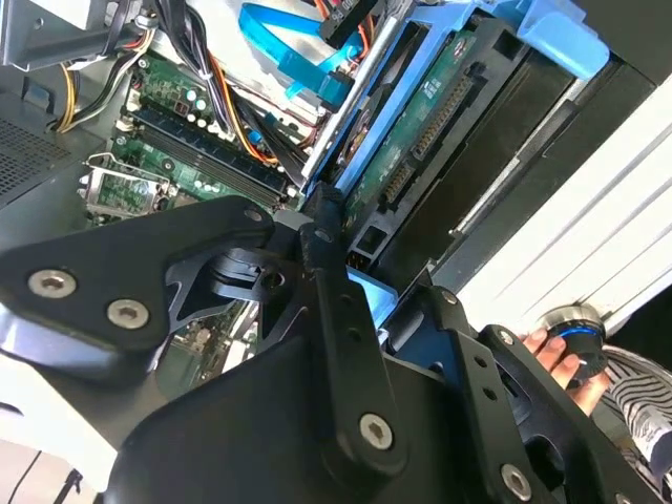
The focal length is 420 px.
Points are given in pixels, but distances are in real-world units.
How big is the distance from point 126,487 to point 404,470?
42 mm

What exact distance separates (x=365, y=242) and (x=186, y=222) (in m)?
0.058

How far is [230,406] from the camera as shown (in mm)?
66

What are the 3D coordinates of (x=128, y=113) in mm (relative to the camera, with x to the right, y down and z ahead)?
(-163, -107, 327)

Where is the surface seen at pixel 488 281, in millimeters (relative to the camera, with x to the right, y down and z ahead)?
(162, 35, 436)

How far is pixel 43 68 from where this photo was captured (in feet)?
1.114

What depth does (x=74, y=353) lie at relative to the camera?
63mm

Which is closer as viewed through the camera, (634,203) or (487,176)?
(487,176)

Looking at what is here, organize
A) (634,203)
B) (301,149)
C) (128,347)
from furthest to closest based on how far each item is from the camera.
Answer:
(634,203) → (301,149) → (128,347)

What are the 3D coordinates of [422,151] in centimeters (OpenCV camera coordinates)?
(2.5, -2.8, 12.0)

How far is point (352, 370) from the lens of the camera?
7.5 cm

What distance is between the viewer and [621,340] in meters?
0.510

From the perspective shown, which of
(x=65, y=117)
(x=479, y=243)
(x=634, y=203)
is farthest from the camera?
(x=634, y=203)

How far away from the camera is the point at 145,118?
1.053ft

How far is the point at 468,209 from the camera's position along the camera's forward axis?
12.3 cm

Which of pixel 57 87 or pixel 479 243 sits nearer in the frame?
pixel 479 243

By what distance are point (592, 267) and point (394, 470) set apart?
0.434 meters

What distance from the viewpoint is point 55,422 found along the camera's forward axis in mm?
65

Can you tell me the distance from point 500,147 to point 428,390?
6.8 cm

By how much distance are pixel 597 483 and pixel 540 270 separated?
0.377 metres

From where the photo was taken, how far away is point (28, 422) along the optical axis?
68 millimetres

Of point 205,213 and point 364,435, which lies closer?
point 364,435

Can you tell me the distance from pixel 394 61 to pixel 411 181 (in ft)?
0.230
